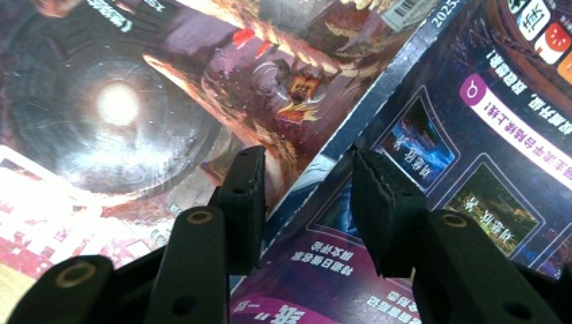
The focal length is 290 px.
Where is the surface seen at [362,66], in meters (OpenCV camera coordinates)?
(0.036, -0.045, 0.137)

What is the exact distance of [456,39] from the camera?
11.4 cm

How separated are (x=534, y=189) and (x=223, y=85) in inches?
6.04

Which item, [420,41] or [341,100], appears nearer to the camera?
[420,41]

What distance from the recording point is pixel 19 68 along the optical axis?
158 mm

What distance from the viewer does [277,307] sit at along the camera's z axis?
12.6 cm

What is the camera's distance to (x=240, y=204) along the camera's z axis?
7.6 cm

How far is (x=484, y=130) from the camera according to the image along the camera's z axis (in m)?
0.132

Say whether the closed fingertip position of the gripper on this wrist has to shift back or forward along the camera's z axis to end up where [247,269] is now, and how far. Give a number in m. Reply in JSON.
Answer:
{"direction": "back", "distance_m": 0.030}

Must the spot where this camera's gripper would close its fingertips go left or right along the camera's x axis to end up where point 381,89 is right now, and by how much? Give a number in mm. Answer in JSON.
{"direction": "right", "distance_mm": 23}

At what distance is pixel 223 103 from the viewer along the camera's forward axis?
14.7 cm

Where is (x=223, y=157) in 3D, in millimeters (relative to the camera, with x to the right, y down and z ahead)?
(-31, -3, 149)

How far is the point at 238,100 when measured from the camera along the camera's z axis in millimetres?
146

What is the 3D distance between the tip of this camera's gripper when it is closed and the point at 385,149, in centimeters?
3.7

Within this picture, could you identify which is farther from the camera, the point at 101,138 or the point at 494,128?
the point at 101,138

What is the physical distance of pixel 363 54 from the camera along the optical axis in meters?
0.138

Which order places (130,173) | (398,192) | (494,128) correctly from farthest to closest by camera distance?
1. (130,173)
2. (494,128)
3. (398,192)

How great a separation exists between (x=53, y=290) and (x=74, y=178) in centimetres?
13.0

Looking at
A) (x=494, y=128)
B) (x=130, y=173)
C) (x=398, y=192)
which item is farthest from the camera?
(x=130, y=173)

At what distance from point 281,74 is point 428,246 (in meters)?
0.104

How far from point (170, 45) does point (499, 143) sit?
0.165 m

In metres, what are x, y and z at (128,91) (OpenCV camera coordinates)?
(-0.082, -0.038, 0.153)

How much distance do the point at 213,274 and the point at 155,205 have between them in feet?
0.373

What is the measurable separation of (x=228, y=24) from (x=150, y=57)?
1.75 inches

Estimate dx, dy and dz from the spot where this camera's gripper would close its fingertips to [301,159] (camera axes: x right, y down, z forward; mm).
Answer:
(-1, -10, 24)

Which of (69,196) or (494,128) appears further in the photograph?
(69,196)

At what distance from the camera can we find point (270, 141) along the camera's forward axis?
0.476 feet
